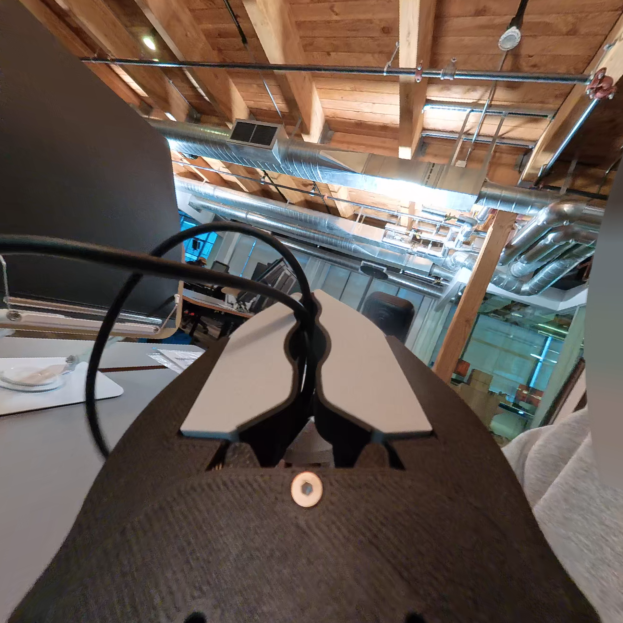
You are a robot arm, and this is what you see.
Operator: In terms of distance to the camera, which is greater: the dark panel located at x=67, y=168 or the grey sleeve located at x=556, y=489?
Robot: The dark panel
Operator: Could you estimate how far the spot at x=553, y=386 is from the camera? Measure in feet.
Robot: 10.7 feet
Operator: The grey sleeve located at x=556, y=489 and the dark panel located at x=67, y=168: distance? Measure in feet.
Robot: 2.4 feet
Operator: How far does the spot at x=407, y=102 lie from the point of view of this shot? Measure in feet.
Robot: 7.7 feet
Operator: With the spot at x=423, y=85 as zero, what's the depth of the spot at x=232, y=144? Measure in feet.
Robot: 2.9 feet
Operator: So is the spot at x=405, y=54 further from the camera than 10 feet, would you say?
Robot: No
